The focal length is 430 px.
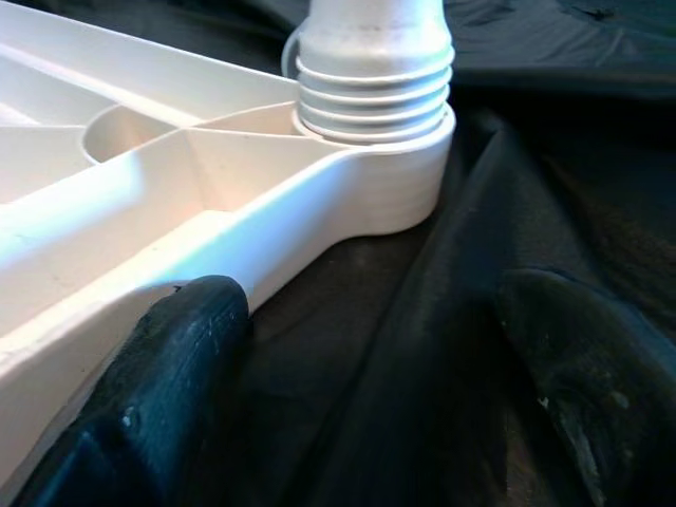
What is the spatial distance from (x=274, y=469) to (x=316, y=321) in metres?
0.04

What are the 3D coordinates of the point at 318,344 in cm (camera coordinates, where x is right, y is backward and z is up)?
(-0.5, -10.8, -2.4)

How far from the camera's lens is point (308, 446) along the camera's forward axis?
0.291ft

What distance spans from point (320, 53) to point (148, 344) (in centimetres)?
8.7

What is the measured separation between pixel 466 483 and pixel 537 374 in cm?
2.5

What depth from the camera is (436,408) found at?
8.9 centimetres

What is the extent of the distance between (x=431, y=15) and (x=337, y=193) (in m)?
0.05

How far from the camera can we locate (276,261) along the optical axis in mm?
115

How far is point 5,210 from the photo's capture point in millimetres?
105

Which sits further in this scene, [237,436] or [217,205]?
[217,205]

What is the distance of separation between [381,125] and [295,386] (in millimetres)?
73

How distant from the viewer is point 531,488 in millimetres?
78

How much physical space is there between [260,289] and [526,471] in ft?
0.24

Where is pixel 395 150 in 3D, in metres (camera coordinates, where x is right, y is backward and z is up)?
(0.016, -0.121, 0.028)

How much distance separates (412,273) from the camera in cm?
11.7

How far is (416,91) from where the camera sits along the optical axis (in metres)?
0.12

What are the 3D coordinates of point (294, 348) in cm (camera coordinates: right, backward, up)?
(-1.1, -10.8, -2.5)

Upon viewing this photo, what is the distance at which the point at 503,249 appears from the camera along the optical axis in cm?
12.1

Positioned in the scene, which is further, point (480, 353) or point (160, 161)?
point (160, 161)

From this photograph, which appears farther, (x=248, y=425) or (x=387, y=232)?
(x=387, y=232)

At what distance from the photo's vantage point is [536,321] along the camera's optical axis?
3.28 inches
